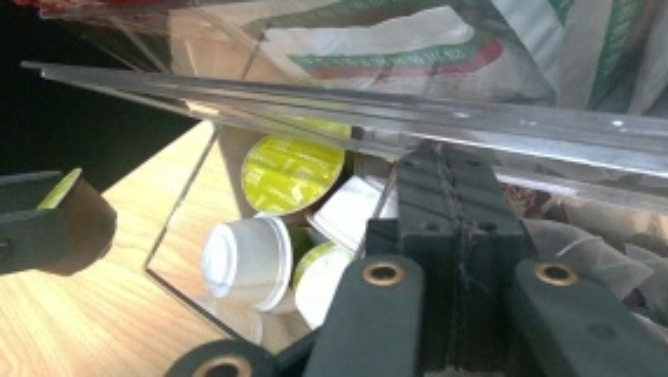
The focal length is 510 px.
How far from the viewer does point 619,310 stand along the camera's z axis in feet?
0.20

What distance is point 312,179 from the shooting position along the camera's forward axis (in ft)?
0.77

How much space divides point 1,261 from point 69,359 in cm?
17.8

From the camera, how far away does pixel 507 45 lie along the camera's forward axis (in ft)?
0.34

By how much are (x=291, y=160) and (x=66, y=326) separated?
0.863 ft

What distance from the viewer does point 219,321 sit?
0.748 feet

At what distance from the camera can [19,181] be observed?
0.27 metres

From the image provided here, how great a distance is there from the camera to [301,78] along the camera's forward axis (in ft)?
0.50

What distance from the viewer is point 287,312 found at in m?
0.28

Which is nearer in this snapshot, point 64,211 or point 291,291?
point 64,211

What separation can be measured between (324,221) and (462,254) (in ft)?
0.46

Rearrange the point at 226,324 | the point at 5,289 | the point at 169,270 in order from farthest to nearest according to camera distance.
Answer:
the point at 5,289, the point at 169,270, the point at 226,324

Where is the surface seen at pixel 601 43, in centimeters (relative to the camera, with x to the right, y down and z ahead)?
(5.0, -2.7, 8.8)

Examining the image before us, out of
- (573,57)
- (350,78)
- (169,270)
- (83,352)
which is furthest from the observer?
(83,352)

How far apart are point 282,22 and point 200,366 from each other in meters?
0.08

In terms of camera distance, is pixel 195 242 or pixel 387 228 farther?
pixel 195 242

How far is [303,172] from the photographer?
240mm

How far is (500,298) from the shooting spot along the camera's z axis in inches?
3.13

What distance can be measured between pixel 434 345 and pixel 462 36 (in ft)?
0.19

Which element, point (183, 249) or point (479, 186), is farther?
point (183, 249)

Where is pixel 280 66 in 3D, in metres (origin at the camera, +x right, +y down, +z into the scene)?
(-0.015, -0.035, 0.147)

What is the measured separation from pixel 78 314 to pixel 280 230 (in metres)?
0.23

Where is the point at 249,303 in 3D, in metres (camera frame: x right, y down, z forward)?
(-0.042, 0.058, 0.269)
